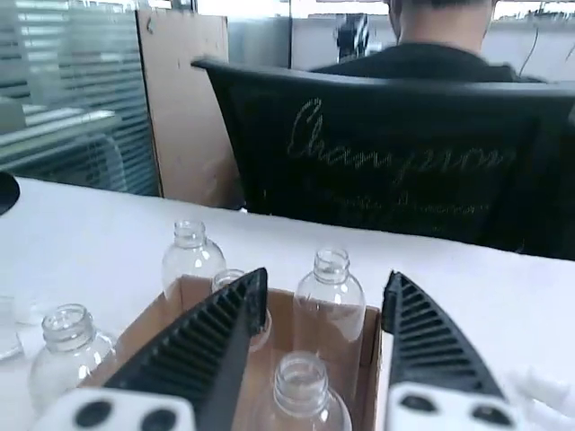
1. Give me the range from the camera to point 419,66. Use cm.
51.9 cm
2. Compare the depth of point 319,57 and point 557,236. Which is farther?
point 319,57
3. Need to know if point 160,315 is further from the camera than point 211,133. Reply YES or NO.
NO
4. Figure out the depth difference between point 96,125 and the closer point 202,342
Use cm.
97.0 cm
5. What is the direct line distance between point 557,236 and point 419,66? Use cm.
27.6 cm
